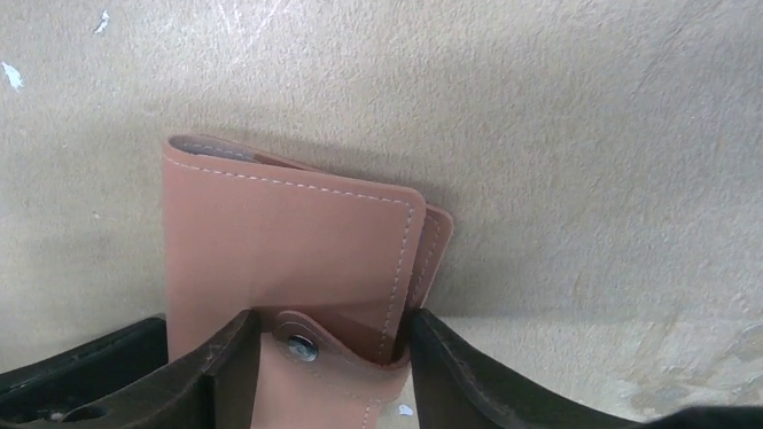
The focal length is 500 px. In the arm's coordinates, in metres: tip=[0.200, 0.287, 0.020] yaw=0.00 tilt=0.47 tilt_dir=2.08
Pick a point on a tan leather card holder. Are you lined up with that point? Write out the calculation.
Tan leather card holder: pixel (308, 246)
Spot straight below the gripper: (334, 319)
Offset right in the image ≈ -0.006 m
Offset up in the image ≈ 0.027 m
Image right, in the arm's axes = (cos(yaw), sin(yaw)) = (cos(0.00), sin(0.00)) = (1.000, 0.000)
Image up, in the arm's axes = (-sin(yaw), cos(yaw)) = (0.000, 1.000)
Move = offset right * image right + offset up * image up = -0.006 * (1.000, 0.000) + 0.027 * (0.000, 1.000) = (-0.006, 0.027) m
New position = tip + move = (0.200, 0.287) + (-0.006, 0.027) = (0.194, 0.314) m
Distance to move = sqrt((-0.006)^2 + 0.027^2) = 0.028 m
Lined up (within 0.02 m)? 0.028 >= 0.02, so no
